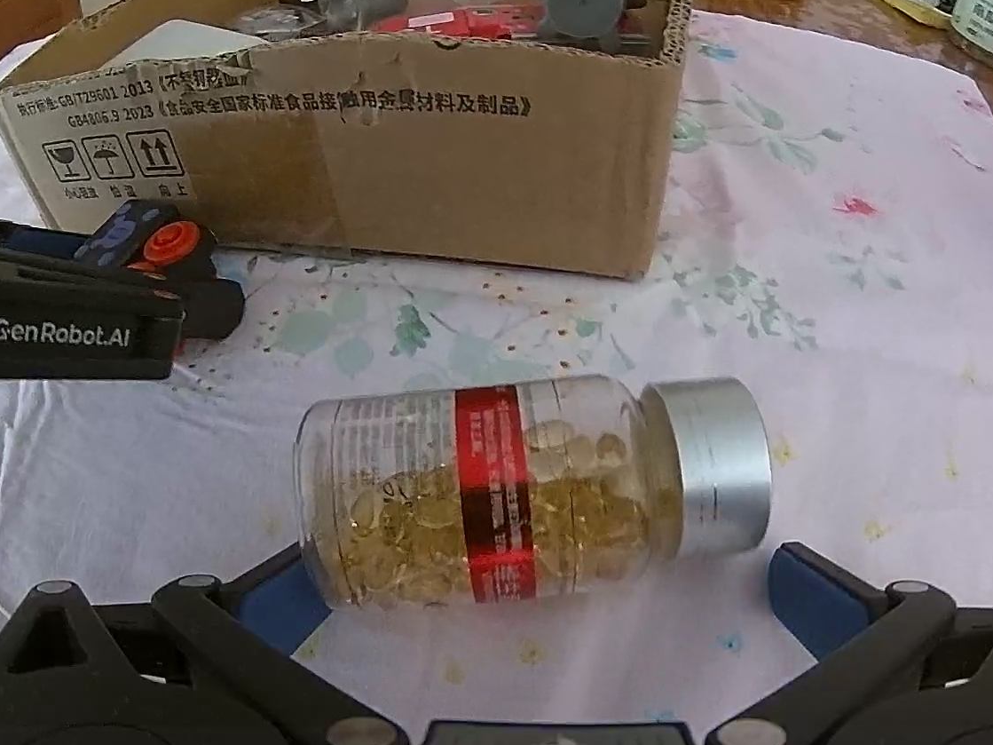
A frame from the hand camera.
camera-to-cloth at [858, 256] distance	22 centimetres
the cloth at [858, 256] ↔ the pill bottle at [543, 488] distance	17 centimetres
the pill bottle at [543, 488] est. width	4 centimetres
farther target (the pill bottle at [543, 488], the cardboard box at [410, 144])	the cardboard box
